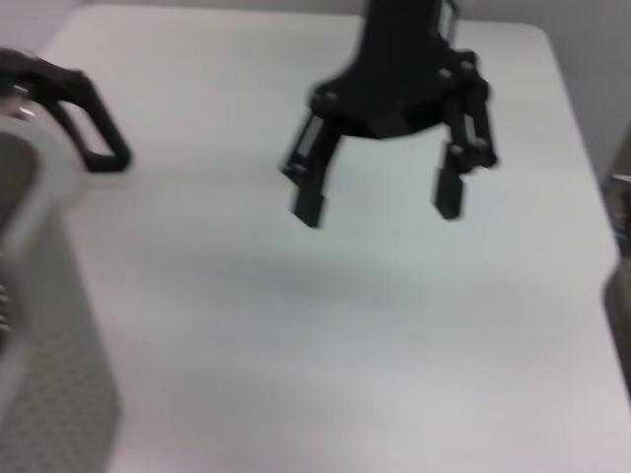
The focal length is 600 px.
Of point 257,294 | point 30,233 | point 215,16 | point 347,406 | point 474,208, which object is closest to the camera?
point 30,233

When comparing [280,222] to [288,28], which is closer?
[280,222]

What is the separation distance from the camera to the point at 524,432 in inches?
14.62

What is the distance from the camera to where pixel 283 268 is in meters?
0.463

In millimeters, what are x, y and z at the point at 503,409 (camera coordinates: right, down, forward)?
(122, 107, 382)

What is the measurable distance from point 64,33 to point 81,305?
552 millimetres

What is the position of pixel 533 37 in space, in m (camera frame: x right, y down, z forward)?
(0.267, -0.241, 0.720)

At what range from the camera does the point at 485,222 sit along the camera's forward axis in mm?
501

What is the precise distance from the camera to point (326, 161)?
1.155 feet

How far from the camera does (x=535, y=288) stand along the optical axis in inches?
17.76

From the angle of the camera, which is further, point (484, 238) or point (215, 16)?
point (215, 16)

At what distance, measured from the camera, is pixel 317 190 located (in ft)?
1.165

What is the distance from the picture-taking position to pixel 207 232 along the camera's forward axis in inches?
19.31

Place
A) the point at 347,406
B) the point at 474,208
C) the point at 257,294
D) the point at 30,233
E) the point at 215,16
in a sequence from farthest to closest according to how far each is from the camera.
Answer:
the point at 215,16 > the point at 474,208 > the point at 257,294 > the point at 347,406 > the point at 30,233

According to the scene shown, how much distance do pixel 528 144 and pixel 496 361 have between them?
25.6cm

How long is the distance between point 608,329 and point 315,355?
20.7 centimetres

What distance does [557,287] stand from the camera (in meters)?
0.452

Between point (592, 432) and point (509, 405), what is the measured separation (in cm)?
5.0

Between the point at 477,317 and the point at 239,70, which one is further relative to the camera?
the point at 239,70

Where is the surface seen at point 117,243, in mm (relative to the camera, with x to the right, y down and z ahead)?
(-152, 3, 480)

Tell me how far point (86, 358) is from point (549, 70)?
0.582 metres

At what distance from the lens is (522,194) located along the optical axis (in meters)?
0.525

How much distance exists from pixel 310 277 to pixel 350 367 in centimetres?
8.3
